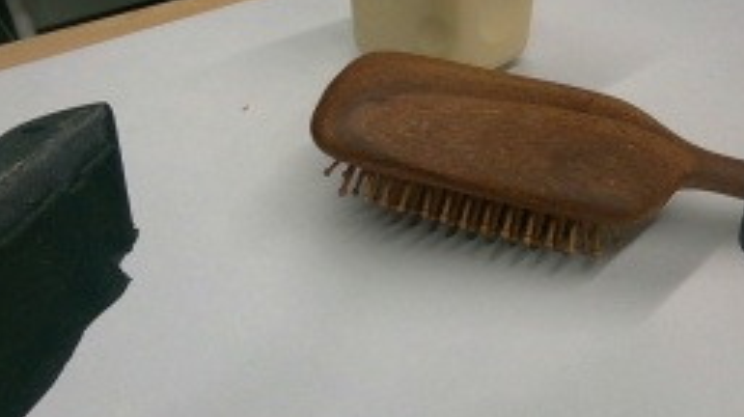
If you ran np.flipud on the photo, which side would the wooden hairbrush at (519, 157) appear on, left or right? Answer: right
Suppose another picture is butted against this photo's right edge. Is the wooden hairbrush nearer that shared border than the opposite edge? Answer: yes
